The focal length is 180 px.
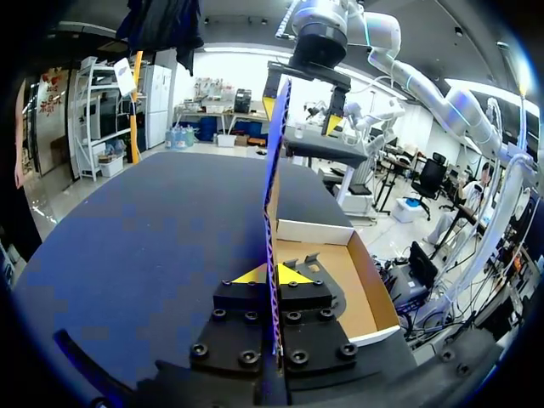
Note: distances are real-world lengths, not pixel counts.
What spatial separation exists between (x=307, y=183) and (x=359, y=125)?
109.6cm

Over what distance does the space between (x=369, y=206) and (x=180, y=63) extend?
6.827 feet

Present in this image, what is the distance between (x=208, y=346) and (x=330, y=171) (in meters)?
2.307

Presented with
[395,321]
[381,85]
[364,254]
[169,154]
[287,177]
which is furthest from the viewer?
[381,85]

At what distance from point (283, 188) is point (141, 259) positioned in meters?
0.381

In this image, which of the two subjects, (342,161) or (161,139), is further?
(161,139)

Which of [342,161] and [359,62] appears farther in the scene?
[359,62]

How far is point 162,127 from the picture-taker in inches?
135.47

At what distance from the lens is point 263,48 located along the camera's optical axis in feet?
10.694

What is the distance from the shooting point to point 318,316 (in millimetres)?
65

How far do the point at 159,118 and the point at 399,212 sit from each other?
16.180 ft

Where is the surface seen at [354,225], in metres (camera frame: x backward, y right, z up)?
(-1.805, 0.888, -0.283)

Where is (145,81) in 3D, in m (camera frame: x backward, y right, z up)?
(-2.407, -2.664, 2.479)

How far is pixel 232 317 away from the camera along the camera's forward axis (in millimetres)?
66

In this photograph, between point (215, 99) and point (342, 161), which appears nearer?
point (342, 161)

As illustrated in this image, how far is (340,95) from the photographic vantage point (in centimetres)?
23.3

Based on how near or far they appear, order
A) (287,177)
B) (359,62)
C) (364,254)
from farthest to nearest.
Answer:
(359,62), (287,177), (364,254)

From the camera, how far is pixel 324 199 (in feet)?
1.525

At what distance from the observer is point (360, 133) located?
185.5 cm

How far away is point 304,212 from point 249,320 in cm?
33.8

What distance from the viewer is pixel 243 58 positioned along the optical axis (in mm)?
3526

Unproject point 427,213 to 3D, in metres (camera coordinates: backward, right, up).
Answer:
(-2.415, 2.846, -0.260)

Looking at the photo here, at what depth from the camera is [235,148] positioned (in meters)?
3.845
